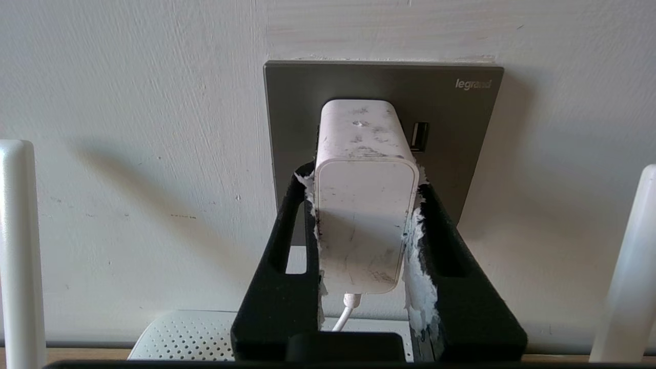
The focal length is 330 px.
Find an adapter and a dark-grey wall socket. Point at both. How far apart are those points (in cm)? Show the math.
Adapter: pixel (365, 226), depth ≈ 10.6 cm
Dark-grey wall socket: pixel (461, 118), depth ≈ 13.5 cm
Offset across the image ≈ 5.9 cm
Depth offset = 13.5 - 10.6 = 2.9 cm
Distance = sqrt(offset across the image^2 + depth offset^2) = sqrt(5.9^2 + 2.9^2) = 6.6 cm
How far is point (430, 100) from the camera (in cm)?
13.1
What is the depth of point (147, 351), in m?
0.199
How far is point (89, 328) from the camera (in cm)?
22.9
